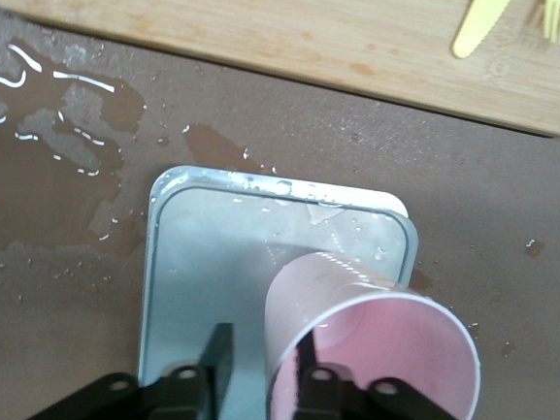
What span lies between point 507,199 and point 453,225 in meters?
0.040

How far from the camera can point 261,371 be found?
0.209m

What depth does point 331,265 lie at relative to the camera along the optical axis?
171 millimetres

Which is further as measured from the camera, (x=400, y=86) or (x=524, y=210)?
(x=524, y=210)

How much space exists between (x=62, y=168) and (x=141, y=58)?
7.5 centimetres

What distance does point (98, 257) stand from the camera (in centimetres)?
22.5

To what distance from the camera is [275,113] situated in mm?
219

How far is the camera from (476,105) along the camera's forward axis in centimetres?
21.7

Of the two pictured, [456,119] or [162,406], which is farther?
[456,119]

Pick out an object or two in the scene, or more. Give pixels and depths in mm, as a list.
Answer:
- cup [368, 354]: 191 mm

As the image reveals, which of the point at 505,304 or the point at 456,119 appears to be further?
the point at 505,304

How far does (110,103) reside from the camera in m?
0.209

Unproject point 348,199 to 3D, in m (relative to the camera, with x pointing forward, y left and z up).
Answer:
(0.206, -0.038, 0.006)

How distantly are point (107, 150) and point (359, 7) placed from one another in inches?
6.23

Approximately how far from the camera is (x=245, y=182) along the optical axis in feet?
0.650

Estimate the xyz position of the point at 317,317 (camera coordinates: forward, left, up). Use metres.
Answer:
(0.122, -0.012, -0.035)

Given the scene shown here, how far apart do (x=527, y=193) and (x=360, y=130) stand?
0.410ft

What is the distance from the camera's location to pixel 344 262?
0.183 meters
